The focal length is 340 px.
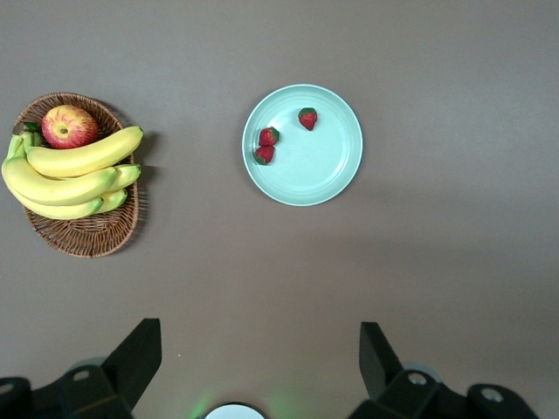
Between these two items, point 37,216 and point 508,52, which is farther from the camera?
point 37,216

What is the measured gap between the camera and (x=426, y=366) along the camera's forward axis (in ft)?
2.184

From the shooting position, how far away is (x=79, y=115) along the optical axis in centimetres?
51.8

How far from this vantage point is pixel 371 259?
62.2cm

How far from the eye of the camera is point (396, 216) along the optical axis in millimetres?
604

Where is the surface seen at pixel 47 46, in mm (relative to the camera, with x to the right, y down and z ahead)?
(-388, -276, 555)

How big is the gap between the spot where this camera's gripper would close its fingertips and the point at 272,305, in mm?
497

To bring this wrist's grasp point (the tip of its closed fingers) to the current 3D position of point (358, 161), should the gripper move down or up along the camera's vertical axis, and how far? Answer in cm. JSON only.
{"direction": "up", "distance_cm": 14.9}

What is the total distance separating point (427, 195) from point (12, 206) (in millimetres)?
754

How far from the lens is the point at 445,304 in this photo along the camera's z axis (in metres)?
0.638

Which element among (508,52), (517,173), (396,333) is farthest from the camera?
(396,333)

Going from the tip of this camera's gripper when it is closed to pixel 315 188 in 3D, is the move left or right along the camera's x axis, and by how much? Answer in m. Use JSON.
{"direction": "right", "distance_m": 0.068}

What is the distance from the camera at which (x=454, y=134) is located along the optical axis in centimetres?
57.2

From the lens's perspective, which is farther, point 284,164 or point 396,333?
point 396,333

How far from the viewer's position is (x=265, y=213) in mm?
609

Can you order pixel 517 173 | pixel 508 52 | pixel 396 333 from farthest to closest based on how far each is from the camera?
pixel 396 333 > pixel 517 173 > pixel 508 52

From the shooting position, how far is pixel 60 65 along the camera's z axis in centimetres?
56.1

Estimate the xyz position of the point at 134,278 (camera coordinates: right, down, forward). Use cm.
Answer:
(-28.1, 12.5, 64.4)

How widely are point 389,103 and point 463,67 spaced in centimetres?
13.1

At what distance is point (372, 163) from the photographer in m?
0.585

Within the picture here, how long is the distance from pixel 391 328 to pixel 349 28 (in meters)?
0.542

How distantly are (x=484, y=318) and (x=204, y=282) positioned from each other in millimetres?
537

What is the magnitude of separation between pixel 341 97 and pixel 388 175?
15.6 centimetres

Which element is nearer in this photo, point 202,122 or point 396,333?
point 202,122

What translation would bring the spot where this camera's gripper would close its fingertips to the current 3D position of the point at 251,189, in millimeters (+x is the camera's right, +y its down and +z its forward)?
(-45, -104, 436)

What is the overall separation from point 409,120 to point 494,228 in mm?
253

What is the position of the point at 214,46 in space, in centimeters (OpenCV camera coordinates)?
(-11.1, -27.2, 55.0)
